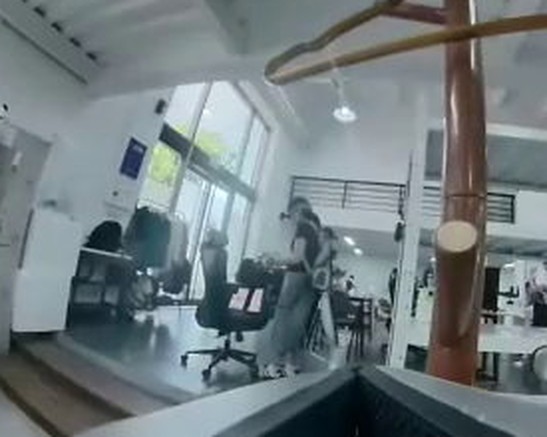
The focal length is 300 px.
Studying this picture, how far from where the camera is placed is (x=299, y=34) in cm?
214.3

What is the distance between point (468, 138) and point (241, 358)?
8.752ft

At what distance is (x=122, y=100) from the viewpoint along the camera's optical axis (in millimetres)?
3396

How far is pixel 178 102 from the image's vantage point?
4413 millimetres

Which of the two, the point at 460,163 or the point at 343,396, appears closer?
the point at 343,396

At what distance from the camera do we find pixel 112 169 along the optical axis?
3.415 meters

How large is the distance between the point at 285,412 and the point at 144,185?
446.2 cm

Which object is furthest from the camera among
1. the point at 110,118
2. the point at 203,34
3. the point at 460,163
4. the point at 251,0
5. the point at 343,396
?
the point at 110,118

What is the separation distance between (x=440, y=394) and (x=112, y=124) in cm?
392.9

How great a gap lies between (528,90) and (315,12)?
161.4 centimetres

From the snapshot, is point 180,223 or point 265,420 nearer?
point 265,420

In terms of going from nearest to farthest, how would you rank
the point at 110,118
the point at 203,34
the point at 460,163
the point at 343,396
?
the point at 343,396
the point at 460,163
the point at 203,34
the point at 110,118

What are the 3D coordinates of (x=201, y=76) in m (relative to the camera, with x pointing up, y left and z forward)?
(1.204, 0.654, 2.518)

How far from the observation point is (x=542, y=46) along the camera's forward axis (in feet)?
4.146

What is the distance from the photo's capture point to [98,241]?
3.141 m

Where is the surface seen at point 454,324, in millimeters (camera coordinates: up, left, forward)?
(-68, -108, 157)

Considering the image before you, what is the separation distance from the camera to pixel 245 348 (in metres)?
2.745

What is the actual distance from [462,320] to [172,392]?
2.283m

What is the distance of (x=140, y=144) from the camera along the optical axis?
12.263 ft

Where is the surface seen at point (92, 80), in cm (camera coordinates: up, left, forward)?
(145.5, 203.7, 307.5)

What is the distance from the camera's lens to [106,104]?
10.553 feet

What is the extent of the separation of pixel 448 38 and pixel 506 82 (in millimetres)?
2070

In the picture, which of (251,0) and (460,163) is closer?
(460,163)
